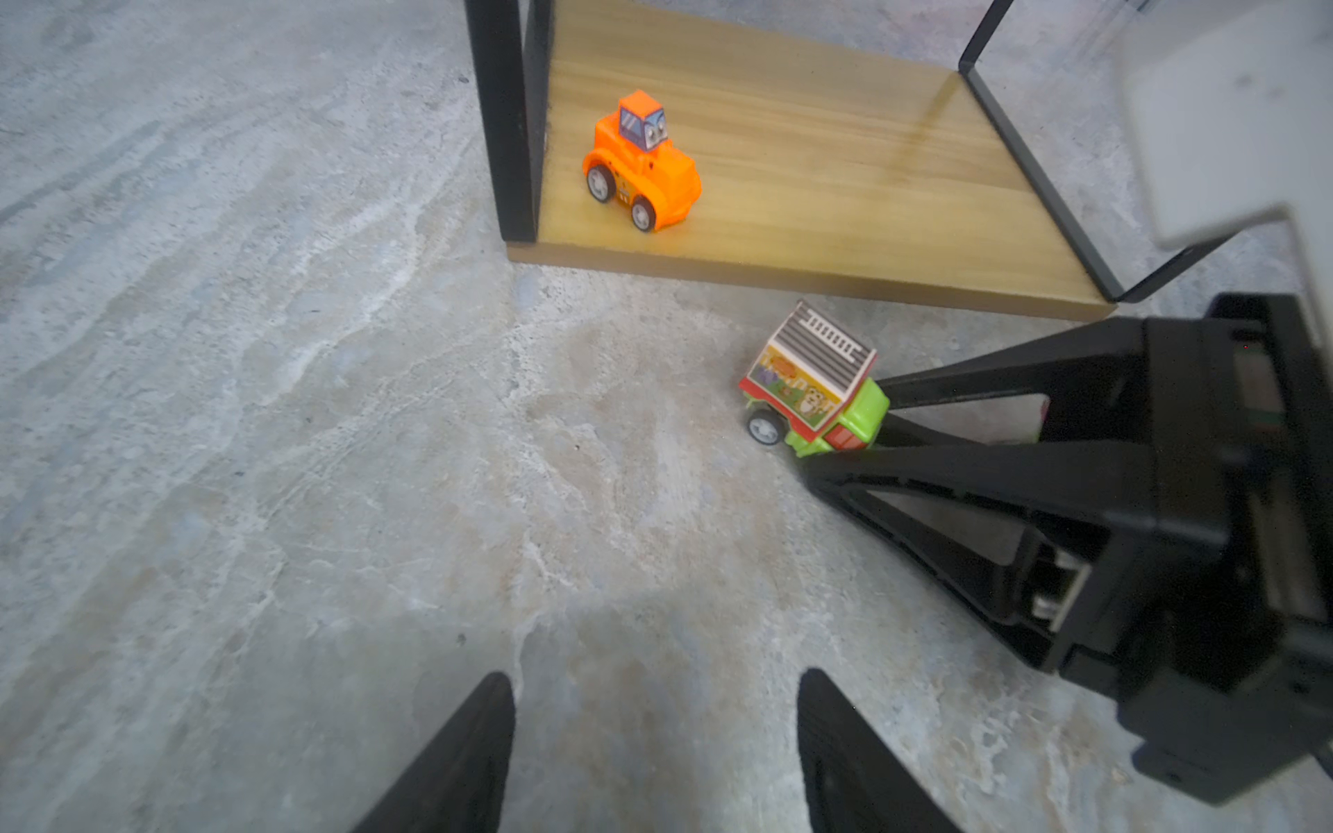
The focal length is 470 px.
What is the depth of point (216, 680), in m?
0.11
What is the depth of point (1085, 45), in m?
0.42
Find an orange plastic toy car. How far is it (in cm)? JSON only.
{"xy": [636, 169], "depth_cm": 18.1}
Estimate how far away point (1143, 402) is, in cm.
10.9
